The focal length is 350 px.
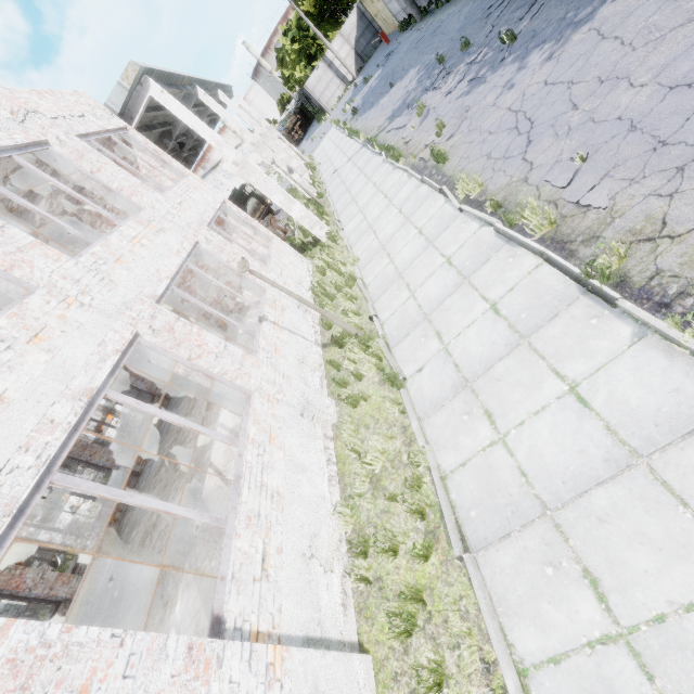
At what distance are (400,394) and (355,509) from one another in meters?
2.08

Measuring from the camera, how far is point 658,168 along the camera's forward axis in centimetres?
458

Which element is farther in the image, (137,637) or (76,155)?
(76,155)

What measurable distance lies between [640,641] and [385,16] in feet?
140

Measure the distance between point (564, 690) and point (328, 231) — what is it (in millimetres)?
14482

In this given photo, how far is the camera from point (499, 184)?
7.17 m

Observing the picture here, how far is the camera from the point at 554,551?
3.40m

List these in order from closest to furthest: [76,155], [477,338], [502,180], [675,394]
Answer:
[675,394], [477,338], [502,180], [76,155]

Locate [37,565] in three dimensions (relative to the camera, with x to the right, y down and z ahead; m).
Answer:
(-22.14, 15.62, 24.81)

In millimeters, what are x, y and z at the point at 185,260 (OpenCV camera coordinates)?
(-3854, -2063, 8305)

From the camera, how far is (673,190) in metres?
4.28

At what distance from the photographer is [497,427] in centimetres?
451

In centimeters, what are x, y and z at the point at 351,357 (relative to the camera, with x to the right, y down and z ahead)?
(11, 24, 794)

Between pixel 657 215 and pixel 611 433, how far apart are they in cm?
285

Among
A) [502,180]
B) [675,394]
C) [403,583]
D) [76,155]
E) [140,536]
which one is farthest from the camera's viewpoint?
[140,536]

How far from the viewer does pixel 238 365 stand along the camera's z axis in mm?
6395

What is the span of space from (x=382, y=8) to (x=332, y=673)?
139 ft

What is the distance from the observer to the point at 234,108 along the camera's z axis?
73.6 feet

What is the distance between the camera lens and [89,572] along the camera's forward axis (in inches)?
443

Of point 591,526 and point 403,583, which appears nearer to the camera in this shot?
point 591,526

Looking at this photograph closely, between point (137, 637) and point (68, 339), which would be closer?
point (137, 637)

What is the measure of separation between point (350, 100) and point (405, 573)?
3429 centimetres

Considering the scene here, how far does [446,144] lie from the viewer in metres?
10.2
